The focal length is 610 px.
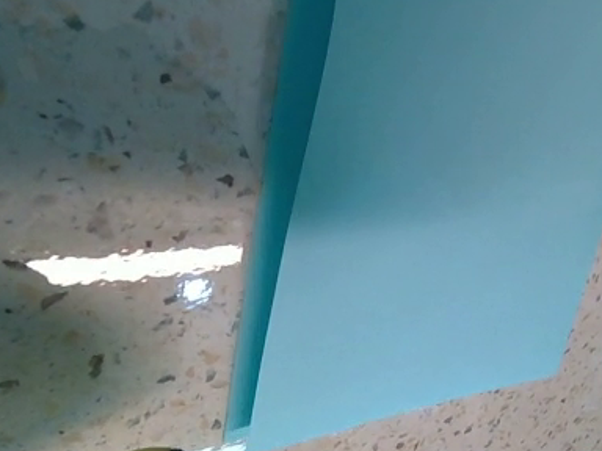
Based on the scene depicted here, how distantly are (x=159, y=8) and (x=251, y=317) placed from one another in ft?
0.176

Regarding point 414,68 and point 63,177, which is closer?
point 63,177

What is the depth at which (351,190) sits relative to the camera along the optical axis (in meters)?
0.110

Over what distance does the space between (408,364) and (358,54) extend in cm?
7.5

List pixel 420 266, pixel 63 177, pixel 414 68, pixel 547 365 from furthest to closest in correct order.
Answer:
pixel 547 365 → pixel 420 266 → pixel 414 68 → pixel 63 177

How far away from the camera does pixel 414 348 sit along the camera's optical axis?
0.139m

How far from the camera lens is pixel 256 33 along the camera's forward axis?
0.294 feet

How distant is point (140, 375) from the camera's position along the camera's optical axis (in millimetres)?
104

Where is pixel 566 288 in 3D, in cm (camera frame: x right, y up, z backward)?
(7.5, -1.8, -16.4)

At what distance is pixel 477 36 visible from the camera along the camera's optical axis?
110mm

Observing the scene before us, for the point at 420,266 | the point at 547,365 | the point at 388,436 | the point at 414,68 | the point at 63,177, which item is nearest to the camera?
the point at 63,177

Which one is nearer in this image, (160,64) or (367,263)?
(160,64)

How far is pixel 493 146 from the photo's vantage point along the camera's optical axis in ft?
0.408

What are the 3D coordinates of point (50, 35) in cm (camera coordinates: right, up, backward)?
(-2.9, 2.3, -7.7)

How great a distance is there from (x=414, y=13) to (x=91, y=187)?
0.058m

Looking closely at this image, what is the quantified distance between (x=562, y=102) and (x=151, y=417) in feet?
0.345

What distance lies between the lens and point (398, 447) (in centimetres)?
15.4

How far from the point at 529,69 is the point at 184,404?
0.093 meters

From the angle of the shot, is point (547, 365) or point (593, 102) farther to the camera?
point (547, 365)

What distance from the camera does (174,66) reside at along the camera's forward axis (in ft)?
0.281

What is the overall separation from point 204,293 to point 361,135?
3.8 centimetres

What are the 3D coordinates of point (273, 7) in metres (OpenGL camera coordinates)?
(-0.004, 0.031, -0.089)

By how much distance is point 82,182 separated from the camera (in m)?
0.086
